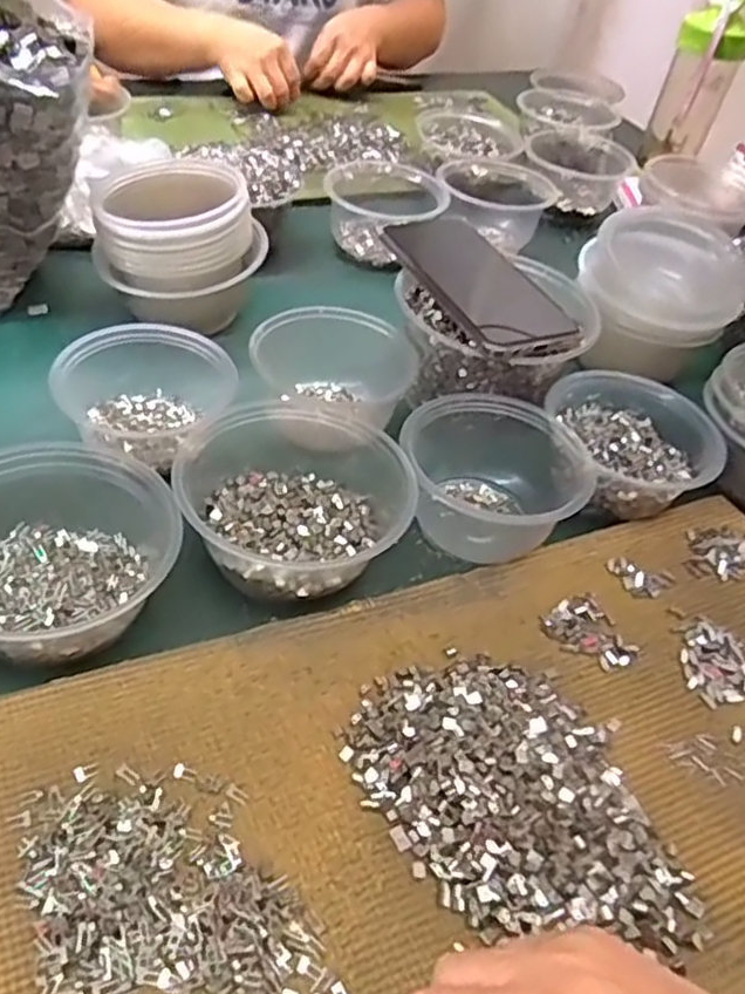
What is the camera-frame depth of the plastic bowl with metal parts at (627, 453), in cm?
54.1
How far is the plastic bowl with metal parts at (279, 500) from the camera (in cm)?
47.6
